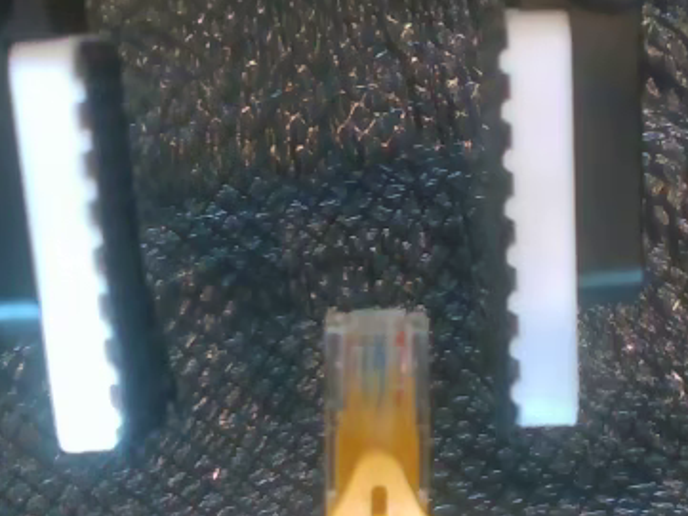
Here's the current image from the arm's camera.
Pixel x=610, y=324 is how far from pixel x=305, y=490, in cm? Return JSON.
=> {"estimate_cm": 13}
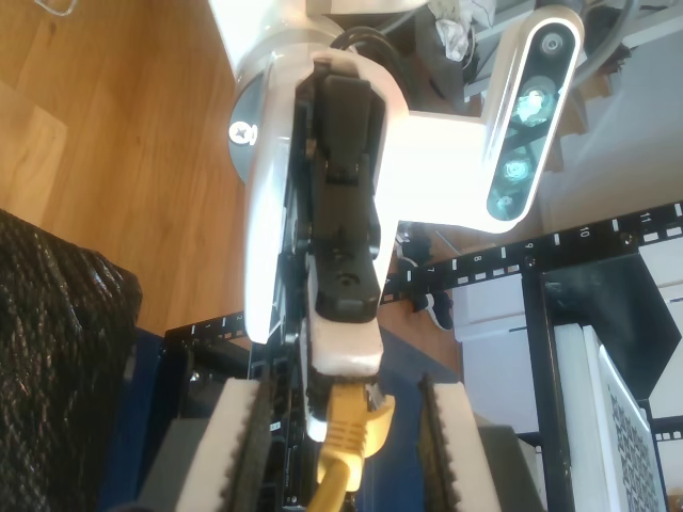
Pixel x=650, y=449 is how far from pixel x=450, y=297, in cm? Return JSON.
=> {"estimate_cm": 349}
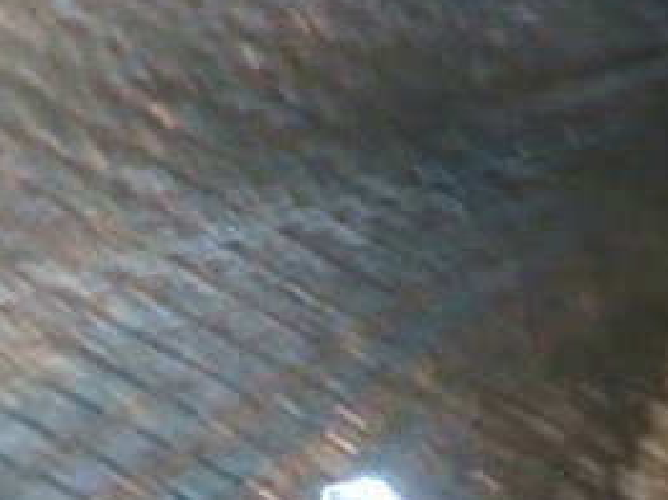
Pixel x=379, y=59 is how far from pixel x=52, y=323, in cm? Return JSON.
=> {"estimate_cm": 10}
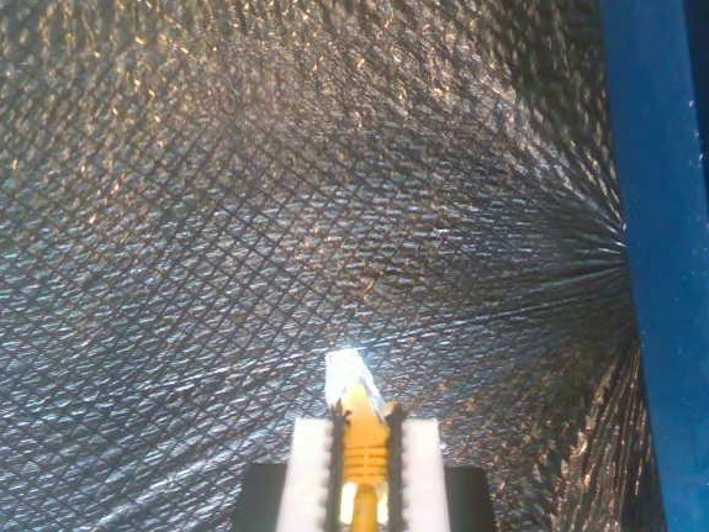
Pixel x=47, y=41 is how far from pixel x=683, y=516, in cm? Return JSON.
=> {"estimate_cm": 44}
